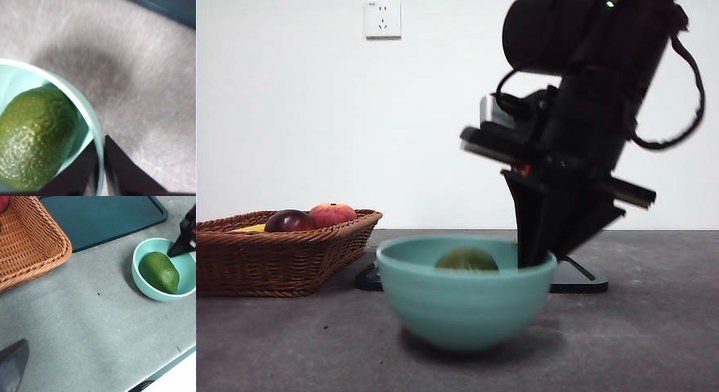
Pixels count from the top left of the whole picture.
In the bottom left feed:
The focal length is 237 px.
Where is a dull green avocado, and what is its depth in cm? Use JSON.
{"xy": [159, 272], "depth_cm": 40.2}
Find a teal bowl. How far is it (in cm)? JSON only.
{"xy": [191, 284], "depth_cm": 40.8}
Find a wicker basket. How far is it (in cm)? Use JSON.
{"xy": [24, 250], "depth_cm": 41.3}
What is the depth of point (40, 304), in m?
0.376
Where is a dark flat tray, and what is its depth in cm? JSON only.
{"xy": [103, 210], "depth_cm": 51.7}
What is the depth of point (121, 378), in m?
0.341
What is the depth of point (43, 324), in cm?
36.1
